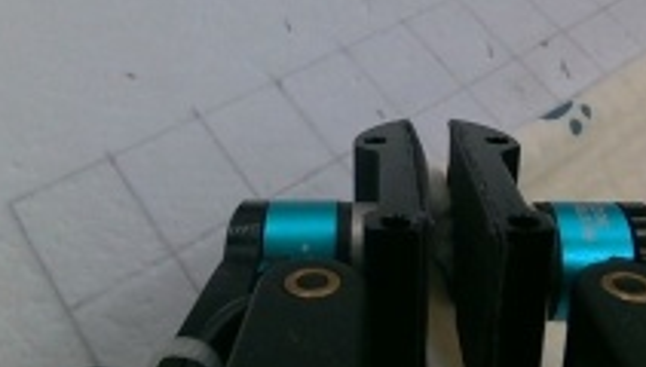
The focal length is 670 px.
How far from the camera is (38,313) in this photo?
117 mm

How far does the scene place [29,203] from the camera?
12.6 centimetres

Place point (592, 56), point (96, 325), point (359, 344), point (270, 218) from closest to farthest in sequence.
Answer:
point (359, 344), point (270, 218), point (96, 325), point (592, 56)

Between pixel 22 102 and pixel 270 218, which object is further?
pixel 22 102

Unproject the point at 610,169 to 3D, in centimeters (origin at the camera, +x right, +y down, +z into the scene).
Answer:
(6.8, -0.3, 15.2)

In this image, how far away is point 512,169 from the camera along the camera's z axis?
0.10 m

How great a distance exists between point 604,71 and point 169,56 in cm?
11.1

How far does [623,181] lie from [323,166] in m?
0.07

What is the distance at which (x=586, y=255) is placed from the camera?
78 millimetres

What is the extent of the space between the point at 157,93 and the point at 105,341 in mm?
53

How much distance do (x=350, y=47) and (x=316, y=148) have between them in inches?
1.23

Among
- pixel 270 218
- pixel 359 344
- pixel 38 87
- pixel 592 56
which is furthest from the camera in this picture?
pixel 592 56

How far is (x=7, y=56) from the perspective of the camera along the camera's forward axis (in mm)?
142

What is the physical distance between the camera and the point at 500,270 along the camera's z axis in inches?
3.02

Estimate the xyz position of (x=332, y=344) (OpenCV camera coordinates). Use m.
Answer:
(0.001, 0.015, 0.062)

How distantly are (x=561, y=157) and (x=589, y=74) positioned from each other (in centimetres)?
3.3

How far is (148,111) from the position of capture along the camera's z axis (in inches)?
5.54

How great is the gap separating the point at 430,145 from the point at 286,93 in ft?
0.11

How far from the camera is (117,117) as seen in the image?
0.455ft

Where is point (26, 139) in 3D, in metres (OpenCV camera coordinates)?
(-0.057, -0.009, 0.133)

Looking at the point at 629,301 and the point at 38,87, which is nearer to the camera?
the point at 629,301

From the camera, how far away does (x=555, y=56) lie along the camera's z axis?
0.560 feet

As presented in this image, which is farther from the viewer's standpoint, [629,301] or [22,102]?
[22,102]
